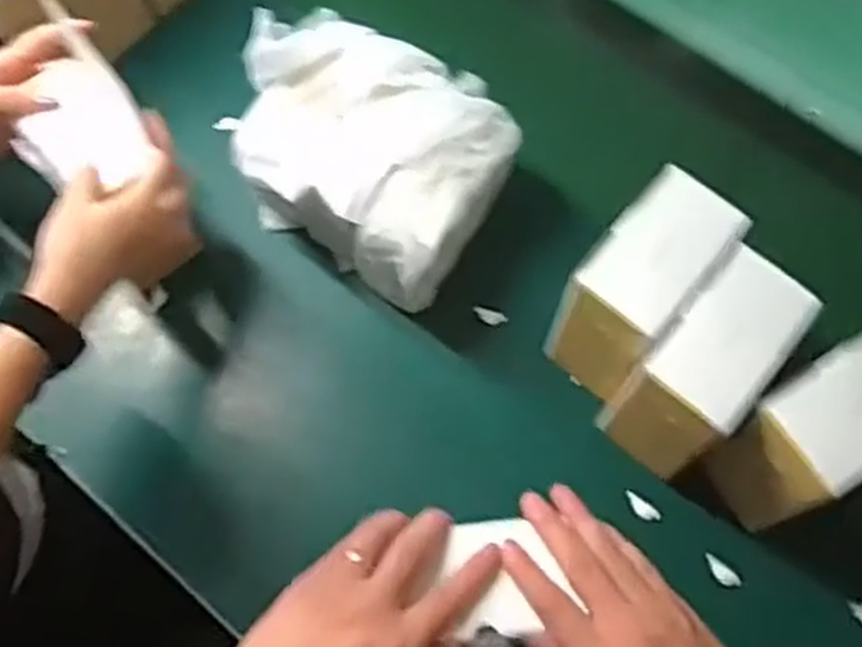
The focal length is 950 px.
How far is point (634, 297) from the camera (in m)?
0.69
